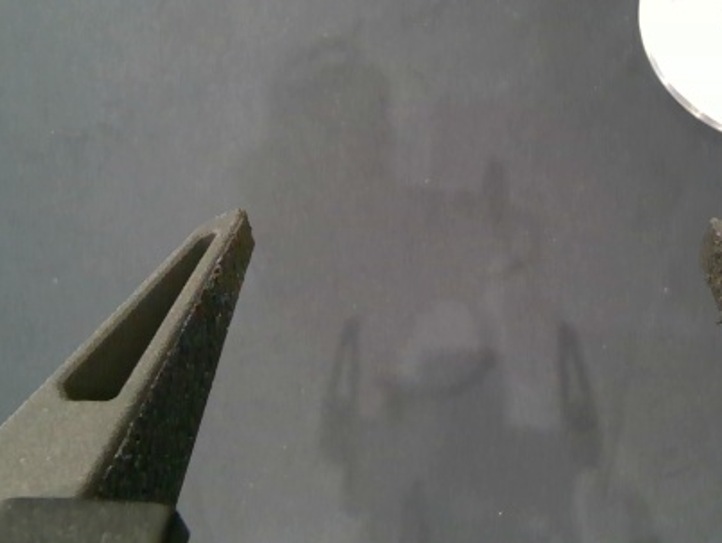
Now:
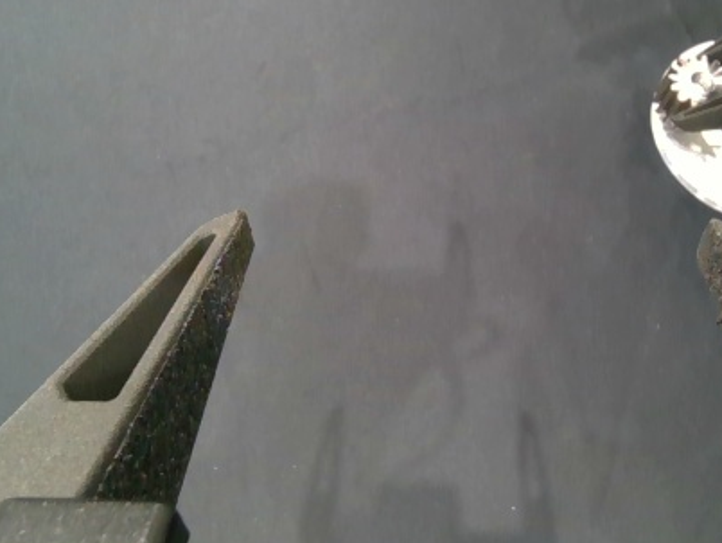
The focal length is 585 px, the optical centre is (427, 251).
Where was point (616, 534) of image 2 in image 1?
[617, 523]
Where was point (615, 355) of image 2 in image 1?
[612, 322]
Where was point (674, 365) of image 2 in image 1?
[682, 329]
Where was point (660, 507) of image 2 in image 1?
[666, 491]
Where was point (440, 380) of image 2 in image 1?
[411, 368]
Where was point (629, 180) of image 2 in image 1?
[627, 105]
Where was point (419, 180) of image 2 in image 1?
[370, 129]
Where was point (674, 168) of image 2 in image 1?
[683, 85]
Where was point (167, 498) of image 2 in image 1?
on the gripper
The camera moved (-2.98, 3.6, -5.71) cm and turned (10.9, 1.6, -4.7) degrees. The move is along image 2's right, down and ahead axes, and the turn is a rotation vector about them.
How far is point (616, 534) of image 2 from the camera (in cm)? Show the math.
In image 1: (617, 523)
Lens distortion: small
With the camera's turn undone = (617, 523) rotated by (-10.9, -1.6, 4.7) degrees = (590, 687)
Parallax in y = 687 - 534 = 153 px
Pixels from centre = 687 - 251 = 436 px
Depth = (focal length * move down - pixels from centre * move ahead) / parallax = (585 * 3.6 - 436 * (-5.71)) / 153 = (2106 - (-2489.56)) / 153 = 4595.56 / 153 = 30.0 cm
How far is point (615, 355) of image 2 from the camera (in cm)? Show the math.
In image 1: (612, 322)
Lens distortion: small
With the camera's turn undone = (612, 322) rotated by (-10.9, -1.6, 4.7) degrees = (591, 453)
Parallax in y = 453 - 355 = 98 px
Pixels from centre = 453 - 251 = 202 px
Depth = (focal length * move down - pixels from centre * move ahead) / parallax = (585 * 3.6 - 202 * (-5.71)) / 98 = (2106 - (-1153.42)) / 98 = 3259.42 / 98 = 33.3 cm
